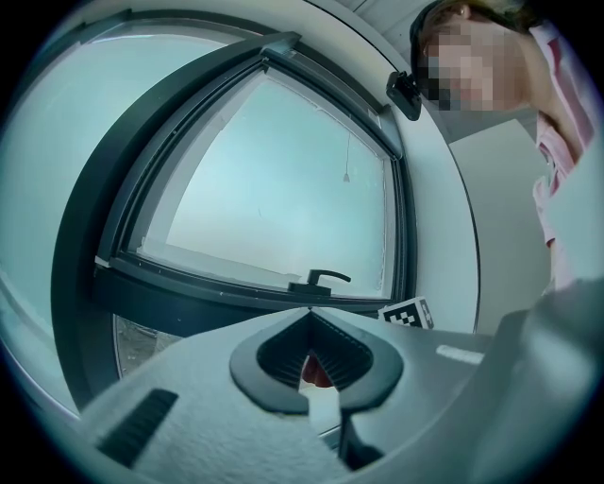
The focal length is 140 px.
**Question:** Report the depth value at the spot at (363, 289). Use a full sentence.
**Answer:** The scene depth at the spot at (363, 289) is 48.3 cm.

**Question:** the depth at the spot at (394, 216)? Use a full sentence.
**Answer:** From where the picture was taken, the spot at (394, 216) is about 59.1 cm away.

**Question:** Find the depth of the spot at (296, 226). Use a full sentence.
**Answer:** Measured from the camera, the spot at (296, 226) is 36.9 cm away.

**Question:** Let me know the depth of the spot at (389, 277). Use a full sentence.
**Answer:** The scene depth at the spot at (389, 277) is 54.3 cm.

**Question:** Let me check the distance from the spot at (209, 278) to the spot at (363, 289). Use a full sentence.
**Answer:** Taking depth into account, the spot at (209, 278) and the spot at (363, 289) are 47.6 cm apart.

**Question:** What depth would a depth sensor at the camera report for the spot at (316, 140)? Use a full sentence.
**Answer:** The picture puts the spot at (316, 140) at a depth of 45.1 cm.

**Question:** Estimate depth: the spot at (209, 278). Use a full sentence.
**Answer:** The camera sees the spot at (209, 278) at a depth of 21.3 cm.

